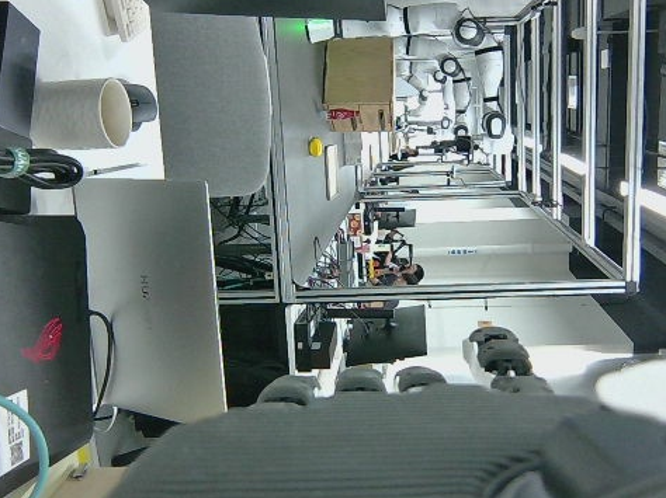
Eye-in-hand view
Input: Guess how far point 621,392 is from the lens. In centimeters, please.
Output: 17.8 cm
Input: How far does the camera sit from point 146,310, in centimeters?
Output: 90.0 cm
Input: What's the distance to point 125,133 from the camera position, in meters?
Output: 0.811 m
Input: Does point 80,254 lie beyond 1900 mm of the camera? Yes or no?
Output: no
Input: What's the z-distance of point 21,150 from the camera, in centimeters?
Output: 66.1 cm
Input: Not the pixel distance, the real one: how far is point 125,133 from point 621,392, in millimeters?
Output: 738 mm
